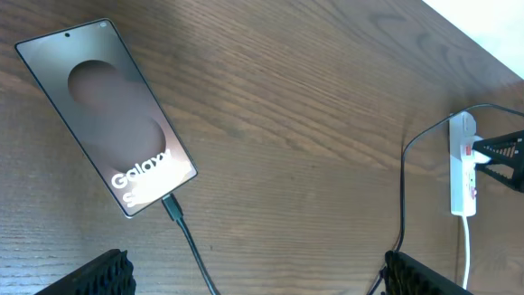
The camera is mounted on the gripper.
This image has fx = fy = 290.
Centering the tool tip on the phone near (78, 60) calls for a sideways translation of six inches left.
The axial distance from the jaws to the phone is seven inches.
